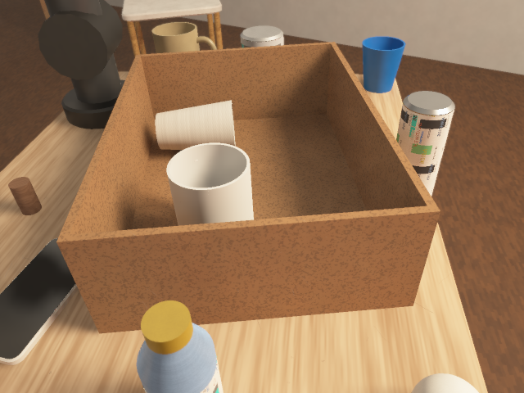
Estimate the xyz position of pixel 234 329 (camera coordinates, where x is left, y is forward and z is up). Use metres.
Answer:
(0.026, 0.401, -0.124)

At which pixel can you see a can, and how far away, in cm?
(425, 132), 45.5 cm

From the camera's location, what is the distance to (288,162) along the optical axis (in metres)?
0.61

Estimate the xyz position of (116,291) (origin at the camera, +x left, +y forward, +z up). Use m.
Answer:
(0.125, 0.368, -0.081)

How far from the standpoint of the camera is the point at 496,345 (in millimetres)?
1062

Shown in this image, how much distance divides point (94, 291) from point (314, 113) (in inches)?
18.65

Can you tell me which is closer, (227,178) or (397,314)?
(397,314)

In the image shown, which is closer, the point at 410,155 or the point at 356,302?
the point at 356,302

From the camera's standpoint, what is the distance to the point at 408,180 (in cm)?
38.0

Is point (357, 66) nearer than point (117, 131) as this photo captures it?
No

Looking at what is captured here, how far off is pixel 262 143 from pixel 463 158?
4.340 ft

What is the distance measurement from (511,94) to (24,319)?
233.5 cm

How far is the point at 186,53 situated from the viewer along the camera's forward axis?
639mm

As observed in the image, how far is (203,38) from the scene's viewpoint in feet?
2.57

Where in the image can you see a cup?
[381,62]

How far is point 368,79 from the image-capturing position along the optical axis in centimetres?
77.0

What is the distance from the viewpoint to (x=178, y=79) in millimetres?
662

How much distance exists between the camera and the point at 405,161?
1.297ft

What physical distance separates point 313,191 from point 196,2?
168.5cm
